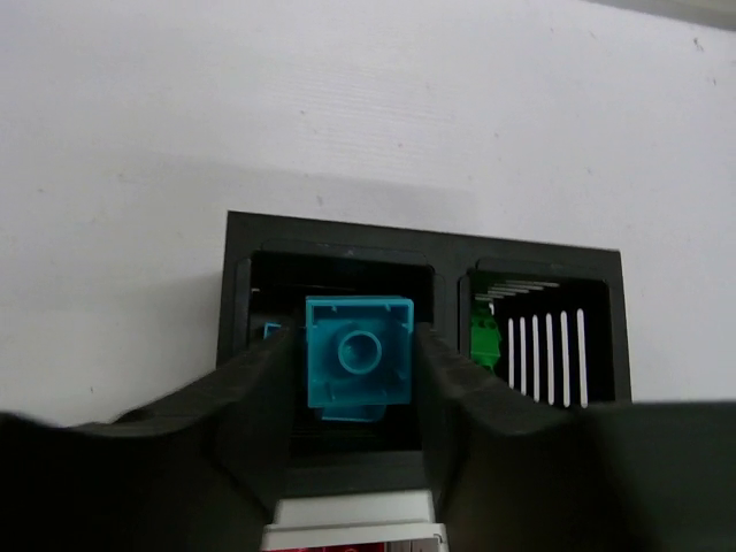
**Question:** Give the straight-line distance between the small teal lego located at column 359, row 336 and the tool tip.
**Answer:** 0.5 cm.

